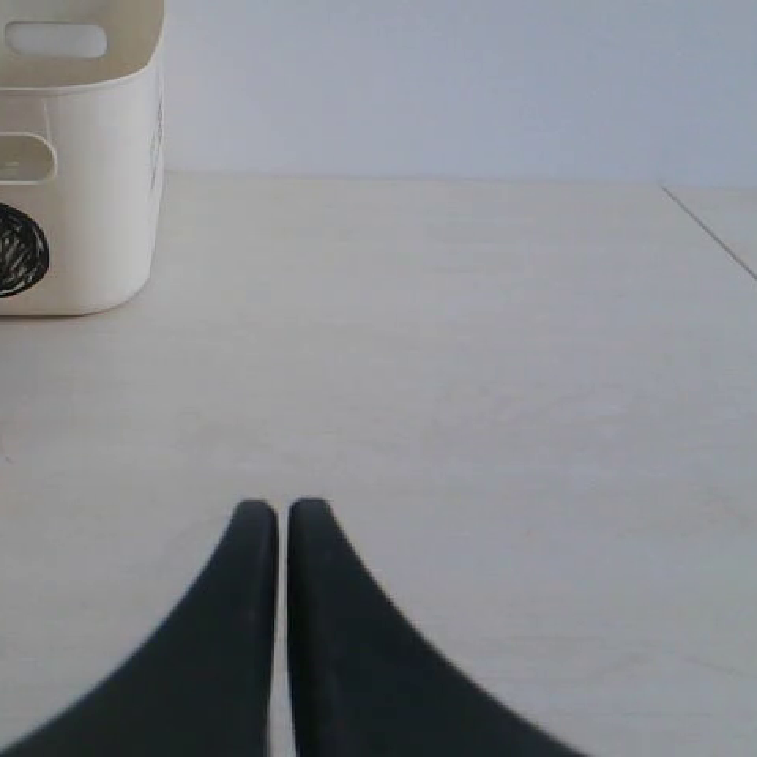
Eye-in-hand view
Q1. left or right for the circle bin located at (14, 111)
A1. Left, I think.

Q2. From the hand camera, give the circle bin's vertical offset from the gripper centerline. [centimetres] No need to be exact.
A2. 5 cm up relative to the gripper axis.

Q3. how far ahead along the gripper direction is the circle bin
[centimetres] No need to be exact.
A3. 31 cm along the approach axis.

